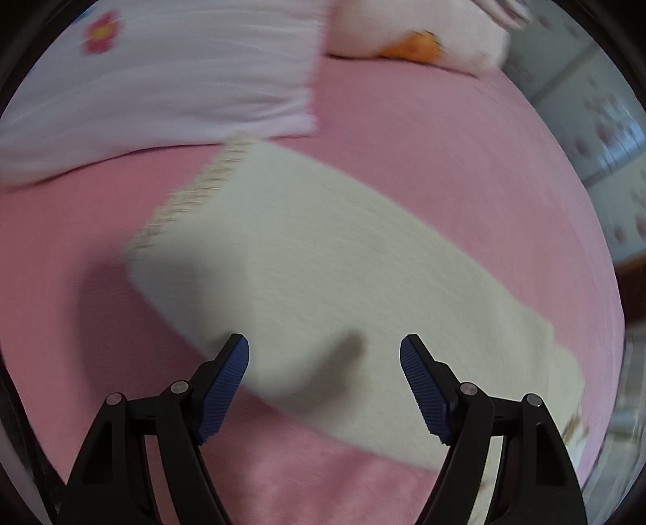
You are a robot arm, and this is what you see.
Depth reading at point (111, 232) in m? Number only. 0.113
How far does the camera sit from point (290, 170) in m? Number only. 0.154
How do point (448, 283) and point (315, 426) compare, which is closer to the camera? point (315, 426)
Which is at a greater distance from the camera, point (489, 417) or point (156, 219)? point (156, 219)
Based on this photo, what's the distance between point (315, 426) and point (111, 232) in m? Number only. 0.168
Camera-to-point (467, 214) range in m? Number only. 0.194
